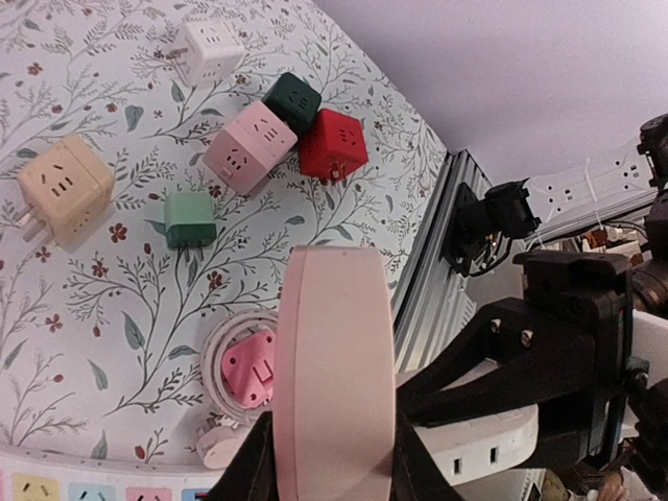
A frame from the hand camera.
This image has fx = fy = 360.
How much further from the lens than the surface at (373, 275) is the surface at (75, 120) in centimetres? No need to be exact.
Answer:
17 cm
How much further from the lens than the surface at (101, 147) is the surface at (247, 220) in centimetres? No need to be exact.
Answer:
8 cm
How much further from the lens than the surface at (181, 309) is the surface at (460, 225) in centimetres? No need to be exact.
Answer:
30 cm
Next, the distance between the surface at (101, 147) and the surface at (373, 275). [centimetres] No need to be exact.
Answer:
30 cm
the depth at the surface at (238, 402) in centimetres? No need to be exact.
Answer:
28 cm
